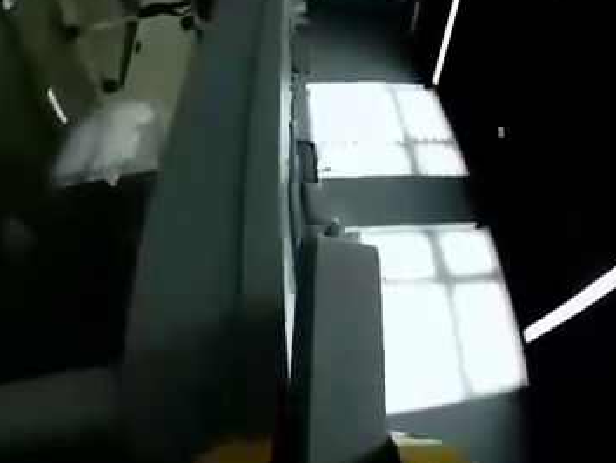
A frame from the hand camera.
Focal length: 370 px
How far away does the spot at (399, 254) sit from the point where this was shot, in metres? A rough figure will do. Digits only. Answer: 3.3
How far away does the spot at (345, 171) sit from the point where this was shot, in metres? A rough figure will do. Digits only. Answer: 3.8
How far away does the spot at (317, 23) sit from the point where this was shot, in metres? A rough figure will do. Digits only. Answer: 5.2
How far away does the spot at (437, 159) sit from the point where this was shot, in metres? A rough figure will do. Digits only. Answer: 3.9
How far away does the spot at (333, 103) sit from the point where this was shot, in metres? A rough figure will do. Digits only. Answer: 4.4
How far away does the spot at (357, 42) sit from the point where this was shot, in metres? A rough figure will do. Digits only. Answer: 5.0
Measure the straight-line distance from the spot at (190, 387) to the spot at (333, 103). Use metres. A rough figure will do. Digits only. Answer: 4.6
